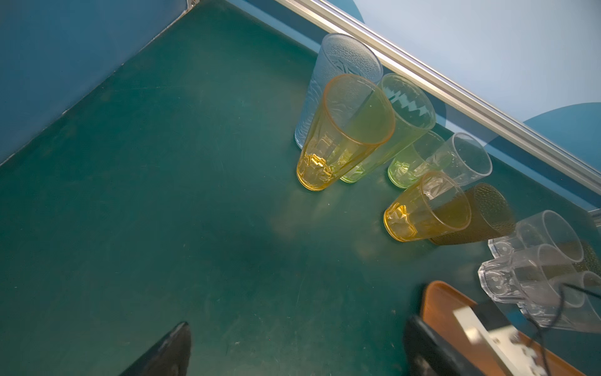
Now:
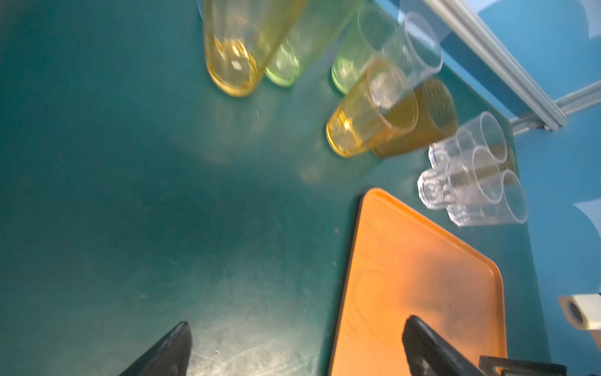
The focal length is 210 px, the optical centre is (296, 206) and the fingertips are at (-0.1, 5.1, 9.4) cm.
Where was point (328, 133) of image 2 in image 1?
[386, 220]
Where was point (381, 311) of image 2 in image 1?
out of view
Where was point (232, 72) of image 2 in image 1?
[315, 176]
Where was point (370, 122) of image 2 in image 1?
[425, 219]
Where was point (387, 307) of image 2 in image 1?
out of view
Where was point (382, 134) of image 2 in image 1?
[437, 229]
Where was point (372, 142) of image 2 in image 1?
[427, 234]
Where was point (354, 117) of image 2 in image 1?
[410, 213]
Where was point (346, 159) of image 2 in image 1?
[401, 243]
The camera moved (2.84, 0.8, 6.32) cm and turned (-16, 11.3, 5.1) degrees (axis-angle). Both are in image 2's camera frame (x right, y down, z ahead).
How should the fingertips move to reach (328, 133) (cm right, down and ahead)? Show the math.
Match in image 1: (386, 220)
Lens distortion: small, but non-square pixels can throw off triangulation
Depth ≈ 29.1 cm
Right of the camera ≈ 4.5 cm
Down from the camera ≈ -9.5 cm
From the fingertips = (right, down, depth) - fingertips = (4.5, -9.5, 29.1) - (-0.1, 5.1, 9.4) = (4.6, -14.6, 19.7) cm
Between the fingers? no
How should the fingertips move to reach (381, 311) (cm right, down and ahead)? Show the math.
Match in image 1: out of view, so can't triangulate
Depth ≈ 28.2 cm
Right of the camera ≈ 11.4 cm
Down from the camera ≈ 13.1 cm
From the fingertips = (right, down, depth) - fingertips = (11.4, 13.1, 28.2) - (-0.1, 5.1, 9.4) = (11.5, 8.0, 18.8) cm
Between the fingers? no
